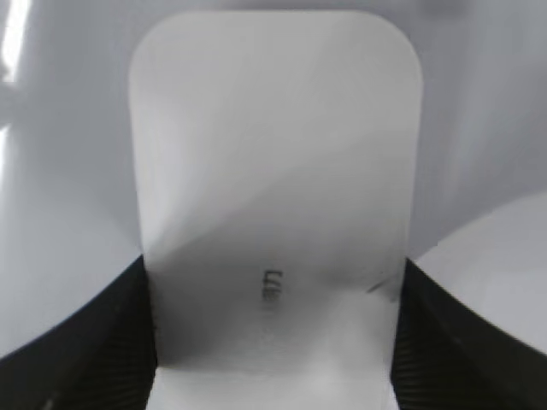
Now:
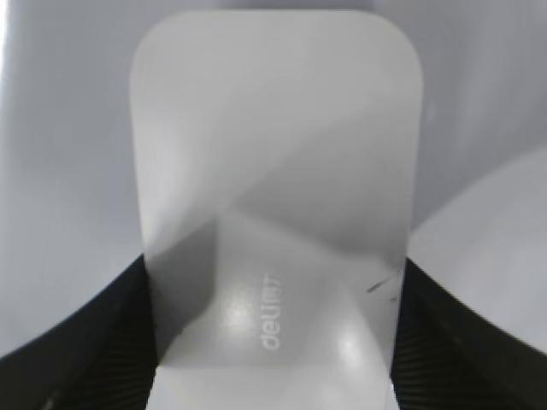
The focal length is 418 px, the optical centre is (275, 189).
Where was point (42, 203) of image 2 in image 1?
[73, 226]
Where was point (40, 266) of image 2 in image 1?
[66, 295]
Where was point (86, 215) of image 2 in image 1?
[122, 239]
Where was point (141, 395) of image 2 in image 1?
on the gripper
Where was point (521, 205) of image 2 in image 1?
out of view
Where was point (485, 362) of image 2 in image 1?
on the gripper
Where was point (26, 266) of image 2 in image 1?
[51, 294]
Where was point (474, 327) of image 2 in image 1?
on the gripper
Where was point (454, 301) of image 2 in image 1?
on the gripper
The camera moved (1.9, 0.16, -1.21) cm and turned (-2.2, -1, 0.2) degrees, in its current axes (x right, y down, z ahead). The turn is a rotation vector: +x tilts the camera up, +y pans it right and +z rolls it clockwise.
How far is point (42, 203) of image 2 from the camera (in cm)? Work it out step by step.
In image 1: (73, 226)
Lens distortion: small
Without the rotation = (73, 226) rotated by (2.2, 1, -0.2) degrees = (83, 210)
Disparity in x = 83 - 42 = 41 px
Pixels from centre = 83 - 275 = -192 px
Depth = (focal length · move right - pixels from centre · move ahead) / disparity = (418 · 1.9 - (-192) · (-1.21)) / 41 = (794.2 - 232.32) / 41 = 561.88 / 41 = 13.7 cm
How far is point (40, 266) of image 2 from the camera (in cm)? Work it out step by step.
In image 1: (66, 295)
Lens distortion: small
Without the rotation = (66, 295) rotated by (2.2, 1, -0.2) degrees = (77, 278)
Disparity in x = 77 - 40 = 37 px
Pixels from centre = 77 - 275 = -198 px
Depth = (focal length · move right - pixels from centre · move ahead) / disparity = (418 · 1.9 - (-198) · (-1.21)) / 37 = (794.2 - 239.58) / 37 = 554.62 / 37 = 15.0 cm
